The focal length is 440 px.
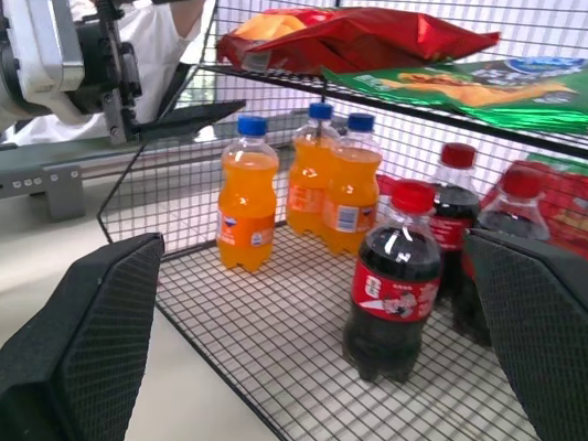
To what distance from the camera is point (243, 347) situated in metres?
0.35

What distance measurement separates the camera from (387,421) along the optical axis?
306mm

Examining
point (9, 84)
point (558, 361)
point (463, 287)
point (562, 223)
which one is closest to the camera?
point (558, 361)

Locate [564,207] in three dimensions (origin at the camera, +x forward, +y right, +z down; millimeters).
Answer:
(487, 296, -14)

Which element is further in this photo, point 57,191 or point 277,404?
point 57,191

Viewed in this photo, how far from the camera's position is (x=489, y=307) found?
0.10 metres

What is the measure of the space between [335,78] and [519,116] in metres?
0.11

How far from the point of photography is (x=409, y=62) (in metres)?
0.34

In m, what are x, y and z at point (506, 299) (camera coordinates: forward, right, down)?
(0.087, 0.042, 0.016)

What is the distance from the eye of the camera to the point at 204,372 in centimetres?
32.7

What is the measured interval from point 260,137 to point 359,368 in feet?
0.72

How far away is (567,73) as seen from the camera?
28.6 centimetres

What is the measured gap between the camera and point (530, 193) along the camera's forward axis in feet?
1.11

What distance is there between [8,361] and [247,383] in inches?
11.18

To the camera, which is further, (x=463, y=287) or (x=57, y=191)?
(x=57, y=191)

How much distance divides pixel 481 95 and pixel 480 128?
21 mm

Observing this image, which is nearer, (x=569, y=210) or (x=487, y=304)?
(x=487, y=304)

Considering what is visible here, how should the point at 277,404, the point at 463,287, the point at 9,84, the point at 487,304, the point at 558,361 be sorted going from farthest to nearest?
the point at 463,287 → the point at 277,404 → the point at 9,84 → the point at 487,304 → the point at 558,361

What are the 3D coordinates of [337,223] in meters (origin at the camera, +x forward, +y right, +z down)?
(0.477, 0.047, 0.003)

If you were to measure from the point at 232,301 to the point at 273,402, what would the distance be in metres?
0.12

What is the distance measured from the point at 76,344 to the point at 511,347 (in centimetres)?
7.8

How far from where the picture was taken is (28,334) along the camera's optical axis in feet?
0.19

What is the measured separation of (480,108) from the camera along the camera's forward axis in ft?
0.72
